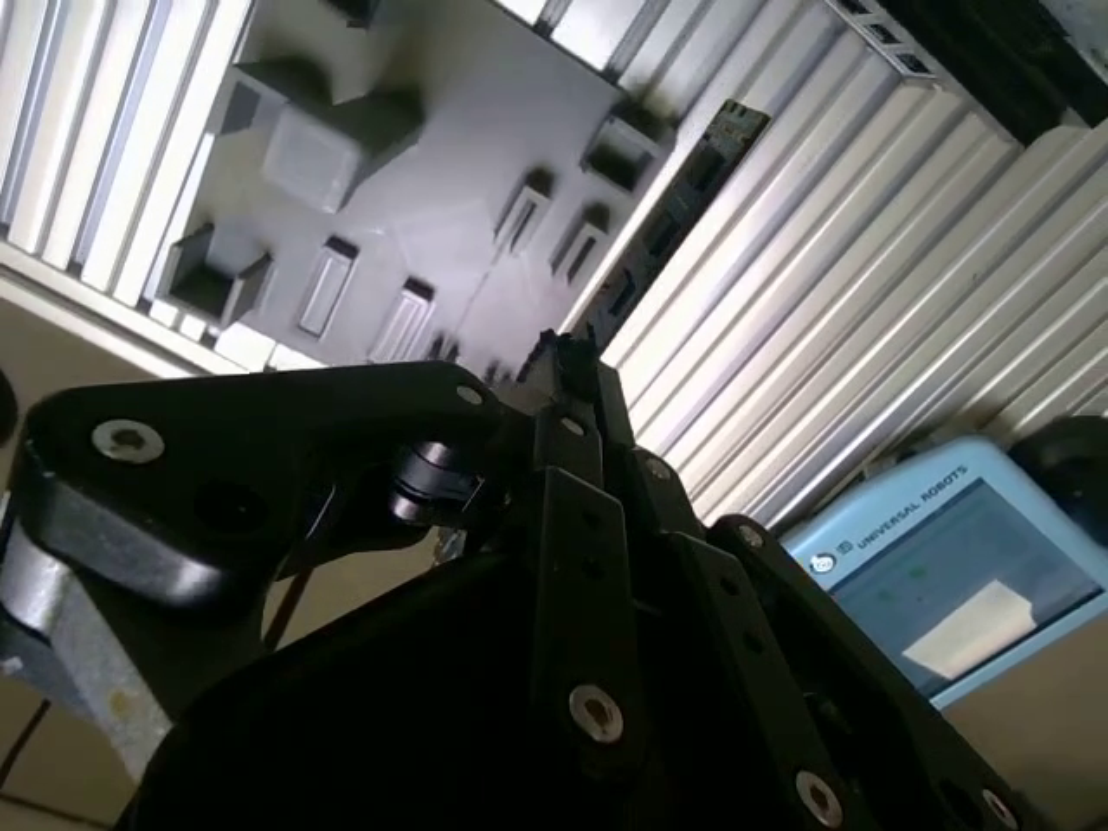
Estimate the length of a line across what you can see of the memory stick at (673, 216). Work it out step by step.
Real size ~ 6.0 cm
Edges: (590, 337), (749, 108)
Size in the image = sqrt((749 - 590)**2 + (337 - 108)**2) = 279 px
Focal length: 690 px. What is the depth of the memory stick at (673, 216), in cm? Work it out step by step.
Distance from the camera = focal length * real size / size in the image = 690 * 6.0 / 279 = 14.8 cm
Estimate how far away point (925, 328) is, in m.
0.405
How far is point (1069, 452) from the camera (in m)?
0.435
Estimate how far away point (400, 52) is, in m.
0.331
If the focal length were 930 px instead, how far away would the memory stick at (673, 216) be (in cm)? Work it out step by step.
Distance from the camera = focal length * real size / size in the image = 930 * 6.0 / 279 = 20.0 cm
